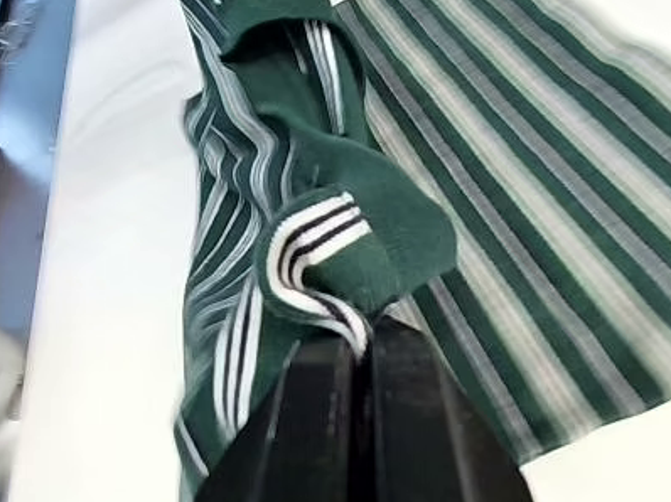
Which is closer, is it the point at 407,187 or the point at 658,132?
the point at 407,187

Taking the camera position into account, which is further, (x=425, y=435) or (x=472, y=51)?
(x=472, y=51)

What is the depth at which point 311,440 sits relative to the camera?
0.06 metres

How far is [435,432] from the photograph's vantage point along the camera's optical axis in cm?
6.2

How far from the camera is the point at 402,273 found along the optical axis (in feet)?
0.33

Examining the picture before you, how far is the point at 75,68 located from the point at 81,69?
1.4 cm

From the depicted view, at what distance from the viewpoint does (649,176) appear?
19.0 cm

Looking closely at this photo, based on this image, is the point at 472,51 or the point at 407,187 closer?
the point at 407,187

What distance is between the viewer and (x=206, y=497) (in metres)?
0.06

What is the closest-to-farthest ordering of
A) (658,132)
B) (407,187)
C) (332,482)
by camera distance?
1. (332,482)
2. (407,187)
3. (658,132)

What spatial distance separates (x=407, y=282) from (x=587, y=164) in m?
0.14

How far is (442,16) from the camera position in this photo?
0.29 meters

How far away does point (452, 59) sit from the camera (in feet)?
0.89

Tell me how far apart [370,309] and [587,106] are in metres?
0.18

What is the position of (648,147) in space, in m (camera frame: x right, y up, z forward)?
(0.125, 0.042, 0.196)

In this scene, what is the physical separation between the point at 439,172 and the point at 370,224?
14.4cm

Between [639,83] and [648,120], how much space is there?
22 millimetres

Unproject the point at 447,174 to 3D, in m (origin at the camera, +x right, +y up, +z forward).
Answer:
(0.052, 0.035, 0.234)

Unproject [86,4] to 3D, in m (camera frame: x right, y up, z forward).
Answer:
(-0.233, 0.233, 0.518)

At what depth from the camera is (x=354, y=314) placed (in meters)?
0.09

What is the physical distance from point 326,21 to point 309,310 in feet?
0.38

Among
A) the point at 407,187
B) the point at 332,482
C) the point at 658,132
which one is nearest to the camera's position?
the point at 332,482

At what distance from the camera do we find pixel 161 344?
27.6cm
